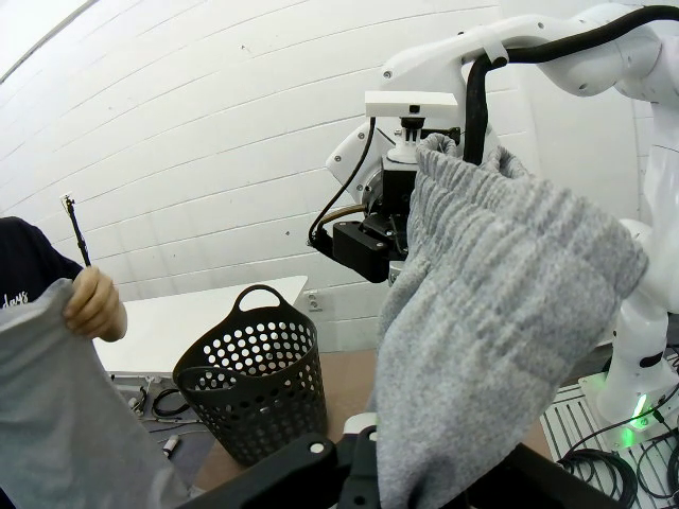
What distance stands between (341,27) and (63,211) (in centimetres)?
192.6

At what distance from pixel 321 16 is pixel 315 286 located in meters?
1.256

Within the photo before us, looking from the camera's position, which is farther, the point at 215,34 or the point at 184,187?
the point at 184,187

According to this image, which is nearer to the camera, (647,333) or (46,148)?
(647,333)

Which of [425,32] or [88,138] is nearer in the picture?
[425,32]

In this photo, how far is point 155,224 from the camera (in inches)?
73.35

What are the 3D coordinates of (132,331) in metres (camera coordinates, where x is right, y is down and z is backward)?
(-0.747, 0.256, -1.235)

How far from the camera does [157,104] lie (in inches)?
65.06

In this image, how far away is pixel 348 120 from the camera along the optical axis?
5.241 ft

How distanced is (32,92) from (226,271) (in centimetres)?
176.8

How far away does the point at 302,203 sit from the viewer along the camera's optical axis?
172.8 centimetres

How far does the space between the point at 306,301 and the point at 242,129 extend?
87.5cm

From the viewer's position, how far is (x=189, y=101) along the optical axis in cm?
163.4

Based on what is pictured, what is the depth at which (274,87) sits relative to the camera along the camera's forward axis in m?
1.579

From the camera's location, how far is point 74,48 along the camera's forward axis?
61.60 inches

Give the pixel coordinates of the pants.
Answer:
(498, 308)

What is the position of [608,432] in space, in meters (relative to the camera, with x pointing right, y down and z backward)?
(0.536, 0.342, -0.576)

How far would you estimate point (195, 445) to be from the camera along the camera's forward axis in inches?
73.89
